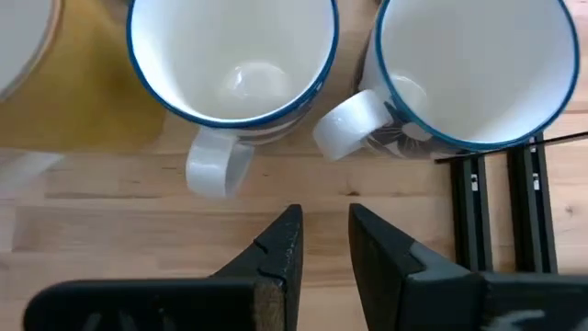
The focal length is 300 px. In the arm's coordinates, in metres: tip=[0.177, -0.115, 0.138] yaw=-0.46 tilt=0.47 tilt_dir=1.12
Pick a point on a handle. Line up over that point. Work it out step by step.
Handle: at (360, 115)
Spot straight below the gripper: (312, 206)
Gap right in the image ≈ 0.014 m
Gap up in the image ≈ 0.041 m
Image right, in the arm's axes = (cos(yaw), sin(yaw)) = (cos(-0.46), sin(-0.46)) = (0.896, -0.444)
Image up, in the arm's axes = (-sin(yaw), cos(yaw)) = (0.444, 0.896)
Move = gap right × image right + gap up × image up = 0.014 × (0.896, -0.444) + 0.041 × (0.444, 0.896) = (0.031, 0.031) m
Goal = tip + move = (0.177, -0.115) + (0.031, 0.031) = (0.208, -0.084) m
Distance to move = √(0.031² + 0.031²) = 0.044 m
Lined up already (within 0.02 m)? 0.044 ≥ 0.02, so no
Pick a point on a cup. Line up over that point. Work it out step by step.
Cup: at (231, 58)
Spot straight below the gripper: (312, 206)
Gap right in the image ≈ -0.055 m
Gap up in the image ≈ 0.098 m
Image right, in the arm's axes = (cos(yaw), sin(yaw)) = (cos(-0.46), sin(-0.46)) = (0.896, -0.444)
Image up, in the arm's axes = (-sin(yaw), cos(yaw)) = (0.444, 0.896)
Move = gap right × image right + gap up × image up = -0.055 × (0.896, -0.444) + 0.098 × (0.444, 0.896) = (-0.006, 0.112) m
Goal = tip + move = (0.177, -0.115) + (-0.006, 0.112) = (0.171, -0.003) m
Distance to move = √((-0.006)² + 0.112²) = 0.112 m
Lined up already (within 0.02 m)? 0.112 ≥ 0.02, so no
